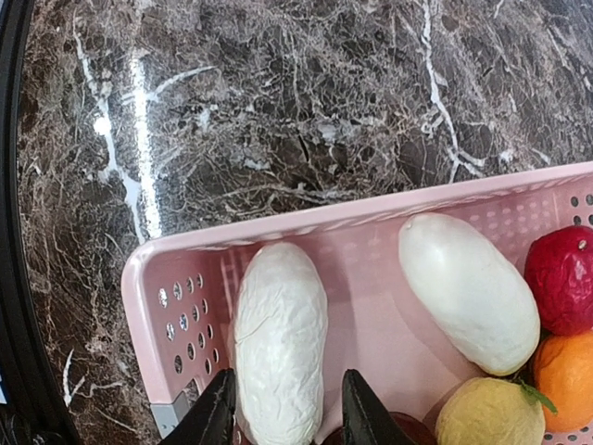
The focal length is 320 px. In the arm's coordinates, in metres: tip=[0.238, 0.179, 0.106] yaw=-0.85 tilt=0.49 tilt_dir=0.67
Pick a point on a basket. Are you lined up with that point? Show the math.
Basket: pixel (182, 278)
Spot straight below the gripper: (287, 340)
Gap right in the picture ≈ -0.049 m
Gap up in the picture ≈ 0.029 m
Picture right, in the arm's axes = (cos(yaw), sin(yaw)) = (cos(-0.85), sin(-0.85)) = (0.660, -0.751)
Picture up, in the arm's axes = (-sin(yaw), cos(yaw)) = (0.751, 0.660)
Move = gap right × picture right + gap up × picture up = -0.049 × (0.660, -0.751) + 0.029 × (0.751, 0.660) = (-0.011, 0.056) m
Target = tip + move = (0.238, 0.179) + (-0.011, 0.056) = (0.227, 0.235) m
Distance to move = √((-0.011)² + 0.056²) = 0.057 m
Lined up (within 0.02 m)? 0.057 ≥ 0.02, so no
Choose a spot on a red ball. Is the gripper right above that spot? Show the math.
Red ball: pixel (559, 264)
Spot straight below the gripper: (287, 340)
Gap right in the picture ≈ 0.160 m
Gap up in the picture ≈ 0.028 m
Picture right, in the arm's axes = (cos(yaw), sin(yaw)) = (cos(-0.85), sin(-0.85)) = (0.660, -0.751)
Picture up, in the arm's axes = (-sin(yaw), cos(yaw)) = (0.751, 0.660)
Move = gap right × picture right + gap up × picture up = 0.160 × (0.660, -0.751) + 0.028 × (0.751, 0.660) = (0.127, -0.102) m
Target = tip + move = (0.238, 0.179) + (0.127, -0.102) = (0.365, 0.077) m
Distance to move = √(0.127² + (-0.102)²) = 0.163 m
Lined up (within 0.02 m)? 0.163 ≥ 0.02, so no
